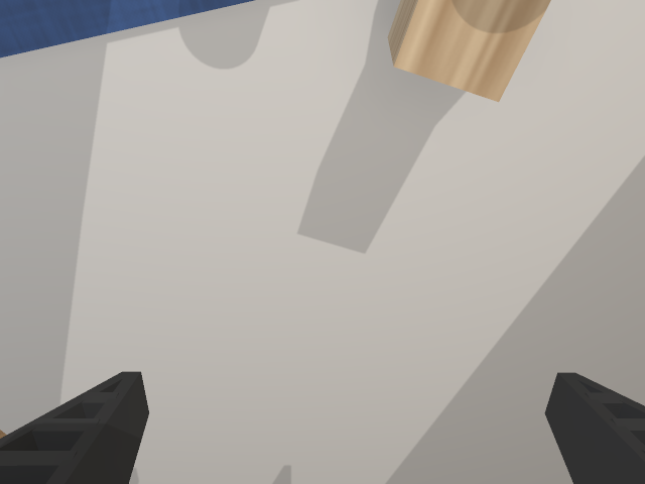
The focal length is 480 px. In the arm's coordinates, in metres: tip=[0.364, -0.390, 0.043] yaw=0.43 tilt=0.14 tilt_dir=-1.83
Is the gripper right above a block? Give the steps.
Block: pixel (465, 40)
Where the gripper would land: (357, 171)
Error right in the picture ≈ 0.029 m
Error up in the picture ≈ 0.067 m
Picture right, in the arm's axes = (cos(yaw), sin(yaw)) = (cos(0.43), sin(0.43)) = (0.909, 0.417)
Picture up, in the arm's axes = (-sin(yaw), cos(yaw)) = (-0.417, 0.909)
Move = error right · picture right + error up · picture up = 0.029 · (0.909, 0.417) + 0.067 · (-0.417, 0.909) = (-0.002, 0.073) m
Target = tip + move = (0.364, -0.390) + (-0.002, 0.073) = (0.362, -0.317) m
Length of the move = √((-0.002)² + 0.073²) = 0.073 m
Lined up (within 0.02 m)? 0.073 ≥ 0.02, so no
